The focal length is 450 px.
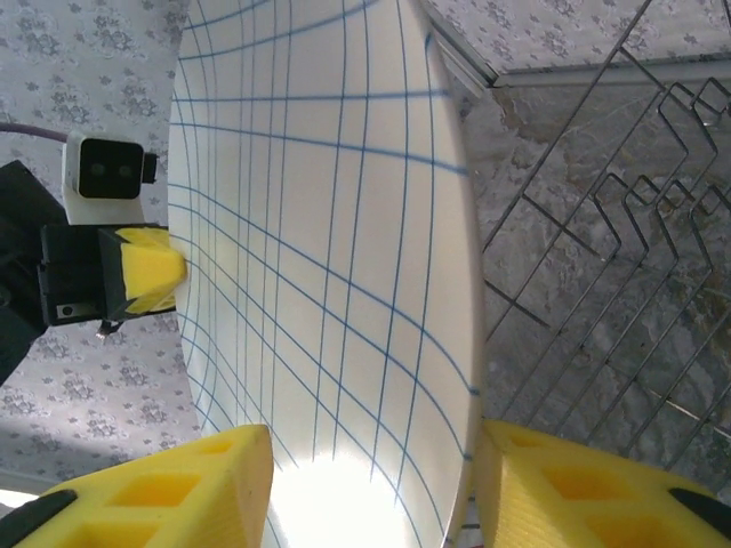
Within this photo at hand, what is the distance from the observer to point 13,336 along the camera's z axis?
0.35m

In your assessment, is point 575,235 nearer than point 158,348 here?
Yes

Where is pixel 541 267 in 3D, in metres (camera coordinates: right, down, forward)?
(0.184, -0.007, 0.470)

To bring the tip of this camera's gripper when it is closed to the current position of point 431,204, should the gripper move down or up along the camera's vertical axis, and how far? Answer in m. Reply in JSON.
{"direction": "up", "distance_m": 0.049}

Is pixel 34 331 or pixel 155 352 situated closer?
pixel 34 331

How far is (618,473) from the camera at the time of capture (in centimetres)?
6.8

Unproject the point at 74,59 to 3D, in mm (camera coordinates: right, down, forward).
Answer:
(-389, -286, 588)

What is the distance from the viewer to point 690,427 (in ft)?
0.99

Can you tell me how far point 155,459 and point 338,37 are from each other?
0.10 m

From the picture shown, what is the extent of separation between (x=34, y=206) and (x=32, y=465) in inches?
25.83

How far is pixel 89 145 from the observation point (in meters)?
0.29

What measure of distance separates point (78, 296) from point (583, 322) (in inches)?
15.90

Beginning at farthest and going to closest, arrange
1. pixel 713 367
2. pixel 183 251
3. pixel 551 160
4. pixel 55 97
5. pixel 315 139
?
pixel 55 97 > pixel 551 160 > pixel 713 367 > pixel 183 251 > pixel 315 139

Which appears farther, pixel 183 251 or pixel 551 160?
pixel 551 160

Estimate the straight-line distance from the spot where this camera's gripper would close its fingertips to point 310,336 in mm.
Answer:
61

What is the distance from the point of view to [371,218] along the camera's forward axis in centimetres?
11.3

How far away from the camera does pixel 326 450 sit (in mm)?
150

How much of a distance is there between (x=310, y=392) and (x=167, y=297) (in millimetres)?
178

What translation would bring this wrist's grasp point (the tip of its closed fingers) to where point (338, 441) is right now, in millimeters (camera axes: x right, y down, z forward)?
(-10, 18, 49)

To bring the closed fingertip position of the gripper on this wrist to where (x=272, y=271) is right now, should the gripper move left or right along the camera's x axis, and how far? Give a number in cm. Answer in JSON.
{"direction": "left", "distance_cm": 3.7}

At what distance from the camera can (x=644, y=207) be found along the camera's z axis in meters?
0.41

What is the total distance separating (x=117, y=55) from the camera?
60.1 cm

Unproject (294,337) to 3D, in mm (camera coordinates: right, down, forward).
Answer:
(-26, 23, 160)

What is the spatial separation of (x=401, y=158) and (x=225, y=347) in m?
0.17

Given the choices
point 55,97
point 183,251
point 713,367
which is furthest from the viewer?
point 55,97

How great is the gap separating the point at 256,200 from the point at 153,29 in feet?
1.91

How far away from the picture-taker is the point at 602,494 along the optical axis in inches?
2.72
